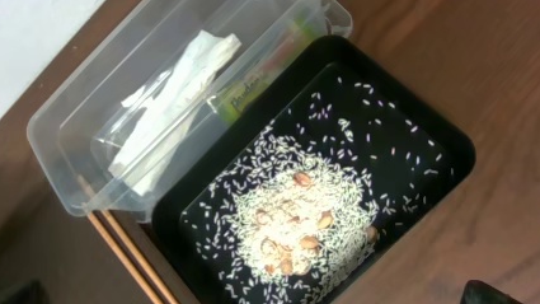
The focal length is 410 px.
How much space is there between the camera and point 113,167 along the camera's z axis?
467 mm

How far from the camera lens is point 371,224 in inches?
15.21

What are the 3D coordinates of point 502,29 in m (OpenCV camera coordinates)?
(0.214, -0.112, 0.393)

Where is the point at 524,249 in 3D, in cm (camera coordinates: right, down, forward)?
(21.0, 8.1, 34.7)

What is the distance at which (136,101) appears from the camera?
1.594ft

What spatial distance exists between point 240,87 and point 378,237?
195mm

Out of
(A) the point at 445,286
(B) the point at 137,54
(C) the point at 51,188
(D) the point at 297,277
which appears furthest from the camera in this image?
(C) the point at 51,188

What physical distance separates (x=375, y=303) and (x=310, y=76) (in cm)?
22.9

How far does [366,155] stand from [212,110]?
15.7 cm

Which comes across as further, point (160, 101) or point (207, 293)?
point (160, 101)

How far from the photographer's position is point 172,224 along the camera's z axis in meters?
0.443

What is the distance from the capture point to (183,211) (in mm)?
449

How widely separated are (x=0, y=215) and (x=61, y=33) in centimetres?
26.1

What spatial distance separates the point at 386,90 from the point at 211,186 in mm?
205

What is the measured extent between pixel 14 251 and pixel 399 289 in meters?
0.472

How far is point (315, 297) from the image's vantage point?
1.269 feet

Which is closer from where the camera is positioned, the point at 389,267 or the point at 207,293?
the point at 389,267

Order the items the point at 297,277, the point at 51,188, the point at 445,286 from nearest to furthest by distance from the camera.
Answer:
the point at 445,286, the point at 297,277, the point at 51,188

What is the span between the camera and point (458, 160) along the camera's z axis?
1.231 ft

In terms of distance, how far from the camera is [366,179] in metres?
0.397

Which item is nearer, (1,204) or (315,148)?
(315,148)

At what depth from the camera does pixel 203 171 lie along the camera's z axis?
0.439 meters

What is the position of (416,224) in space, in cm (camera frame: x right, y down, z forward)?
(13.1, 6.5, 37.4)
